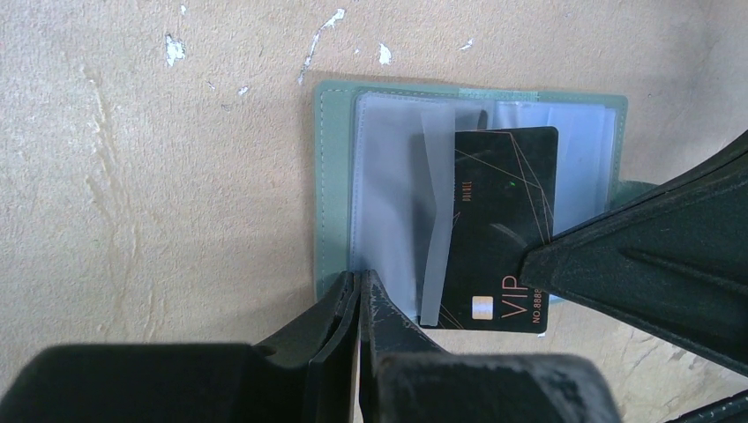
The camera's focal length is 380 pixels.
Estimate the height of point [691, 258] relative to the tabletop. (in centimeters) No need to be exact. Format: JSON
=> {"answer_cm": 7}
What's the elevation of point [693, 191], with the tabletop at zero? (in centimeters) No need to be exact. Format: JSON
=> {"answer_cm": 7}
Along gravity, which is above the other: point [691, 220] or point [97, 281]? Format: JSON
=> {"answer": "point [691, 220]"}
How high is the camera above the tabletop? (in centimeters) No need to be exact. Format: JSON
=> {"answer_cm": 14}
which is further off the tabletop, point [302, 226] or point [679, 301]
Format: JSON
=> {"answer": "point [679, 301]"}
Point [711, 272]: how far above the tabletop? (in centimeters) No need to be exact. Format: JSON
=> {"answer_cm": 8}
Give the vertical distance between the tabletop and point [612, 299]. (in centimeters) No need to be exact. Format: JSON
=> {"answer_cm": 6}
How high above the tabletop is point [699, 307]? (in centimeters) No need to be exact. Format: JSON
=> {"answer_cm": 8}
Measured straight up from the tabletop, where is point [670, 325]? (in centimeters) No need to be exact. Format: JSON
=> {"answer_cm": 7}
